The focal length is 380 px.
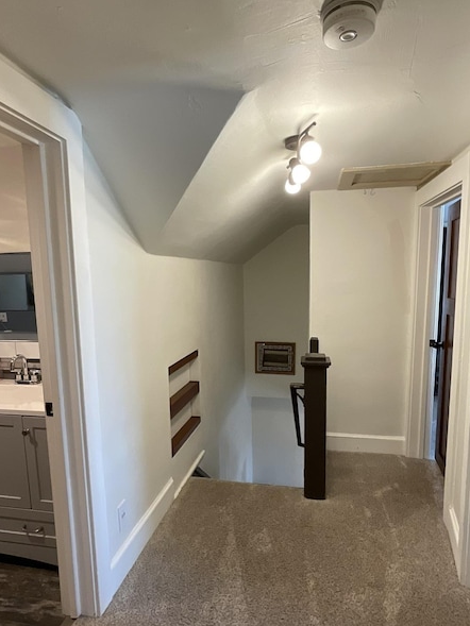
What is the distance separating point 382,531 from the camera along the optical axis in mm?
2114

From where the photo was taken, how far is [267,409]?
17.9 ft

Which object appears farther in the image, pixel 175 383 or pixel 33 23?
pixel 175 383

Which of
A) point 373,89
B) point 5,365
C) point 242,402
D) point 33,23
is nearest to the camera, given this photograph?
point 33,23

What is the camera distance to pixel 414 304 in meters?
2.85

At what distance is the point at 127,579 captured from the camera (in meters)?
1.81

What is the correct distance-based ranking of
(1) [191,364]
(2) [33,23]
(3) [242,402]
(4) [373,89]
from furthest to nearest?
(3) [242,402]
(1) [191,364]
(4) [373,89]
(2) [33,23]

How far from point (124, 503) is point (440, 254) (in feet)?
8.43

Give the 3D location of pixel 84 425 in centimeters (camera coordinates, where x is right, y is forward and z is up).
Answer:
(-60, 151, -45)

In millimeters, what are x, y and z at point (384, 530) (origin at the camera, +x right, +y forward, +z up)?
(841, 2122, -1232)

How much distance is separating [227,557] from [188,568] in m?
0.20

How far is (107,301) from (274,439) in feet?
14.3

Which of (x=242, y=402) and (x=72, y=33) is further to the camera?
(x=242, y=402)

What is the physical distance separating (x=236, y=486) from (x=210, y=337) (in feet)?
4.44

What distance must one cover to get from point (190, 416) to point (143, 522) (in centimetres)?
120

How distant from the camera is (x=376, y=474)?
8.91ft

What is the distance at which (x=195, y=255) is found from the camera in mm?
2937

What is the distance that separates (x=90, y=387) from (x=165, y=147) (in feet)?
3.26

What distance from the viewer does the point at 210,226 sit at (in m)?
2.45

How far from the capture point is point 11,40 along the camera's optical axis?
1.05m

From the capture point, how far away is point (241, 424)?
16.6ft

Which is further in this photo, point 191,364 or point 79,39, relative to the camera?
point 191,364

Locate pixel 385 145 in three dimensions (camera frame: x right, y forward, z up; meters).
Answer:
(0.75, 1.93, 0.83)
